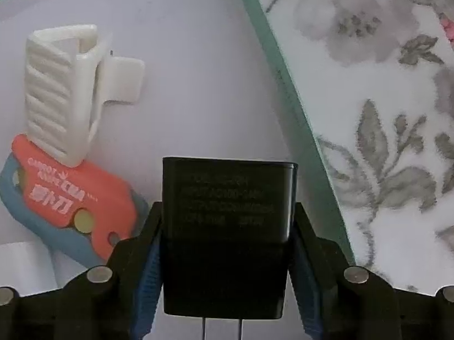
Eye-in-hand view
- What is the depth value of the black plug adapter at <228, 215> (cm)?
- 9.4cm
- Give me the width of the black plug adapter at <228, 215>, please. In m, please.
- 0.037m
